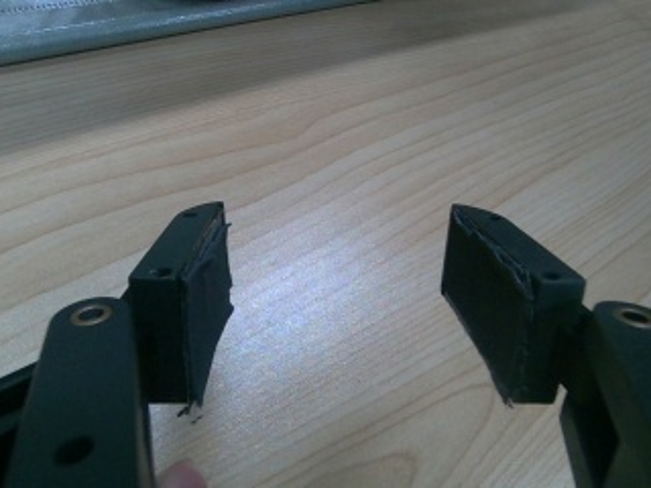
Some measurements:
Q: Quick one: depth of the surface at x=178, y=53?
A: 197 mm.
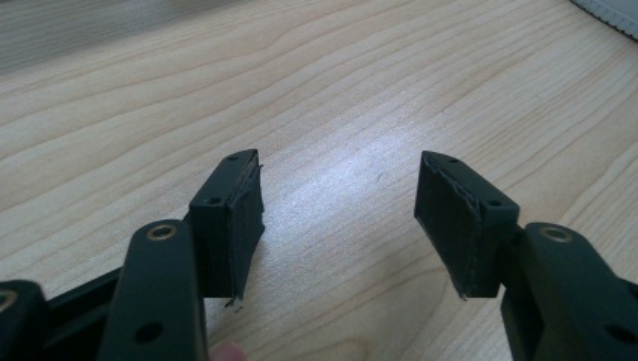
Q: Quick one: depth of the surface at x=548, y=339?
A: 54 mm.
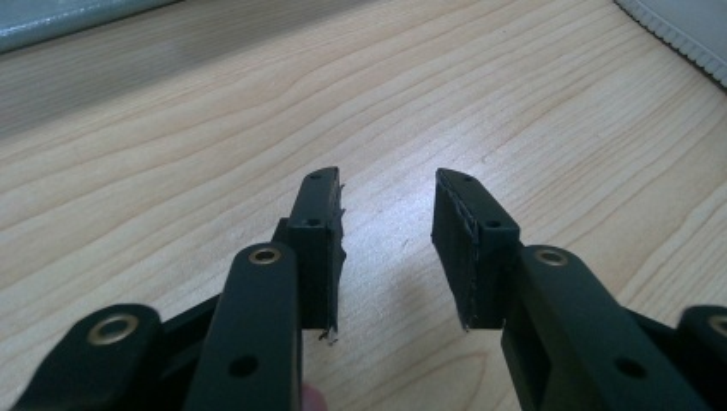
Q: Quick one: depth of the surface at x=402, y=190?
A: 139 mm.
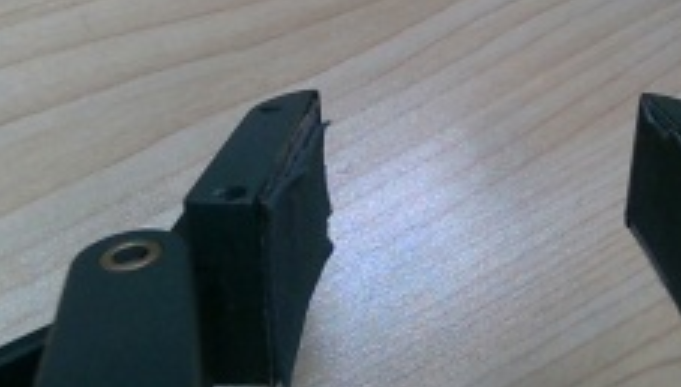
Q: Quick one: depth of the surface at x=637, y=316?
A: 134 mm.
